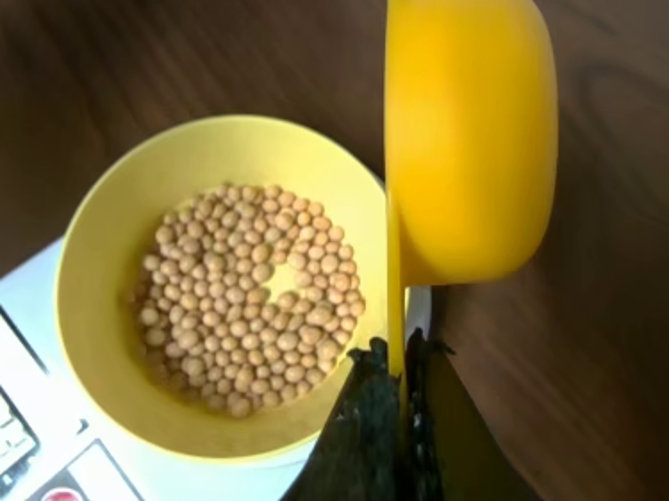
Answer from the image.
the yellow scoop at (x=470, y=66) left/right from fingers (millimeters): right: 14
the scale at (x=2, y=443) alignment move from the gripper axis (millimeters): left: 152, down: 115
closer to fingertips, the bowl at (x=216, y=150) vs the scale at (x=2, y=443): bowl
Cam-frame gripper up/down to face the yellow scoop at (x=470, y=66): up
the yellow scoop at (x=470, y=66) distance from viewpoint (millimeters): 94
